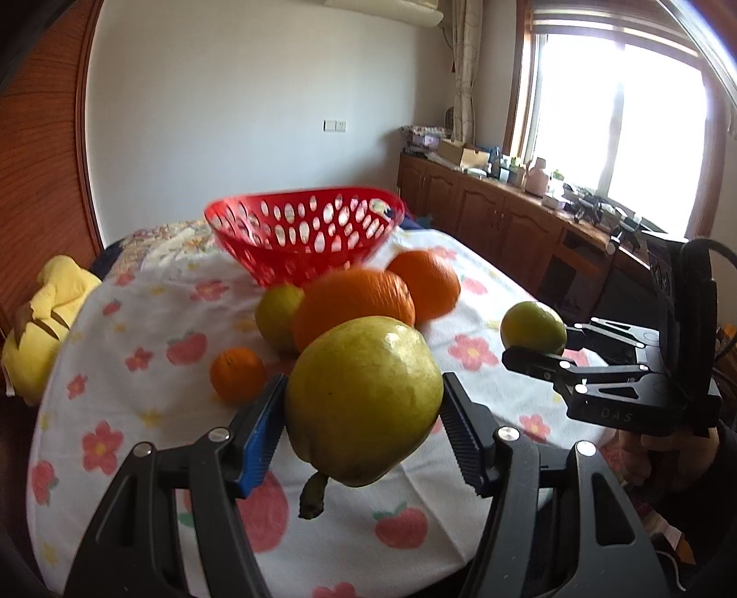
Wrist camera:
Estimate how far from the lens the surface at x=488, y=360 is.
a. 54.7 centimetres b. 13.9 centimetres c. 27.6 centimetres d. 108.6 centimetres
c
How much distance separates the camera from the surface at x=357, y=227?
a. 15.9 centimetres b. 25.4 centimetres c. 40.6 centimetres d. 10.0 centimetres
c
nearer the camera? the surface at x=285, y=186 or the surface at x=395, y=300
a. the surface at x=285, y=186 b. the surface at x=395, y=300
b
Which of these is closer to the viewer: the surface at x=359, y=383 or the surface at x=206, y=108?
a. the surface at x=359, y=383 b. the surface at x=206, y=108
a
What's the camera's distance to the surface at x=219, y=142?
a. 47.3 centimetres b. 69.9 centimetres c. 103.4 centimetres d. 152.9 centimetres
d
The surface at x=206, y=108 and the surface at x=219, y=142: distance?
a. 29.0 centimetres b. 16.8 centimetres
a
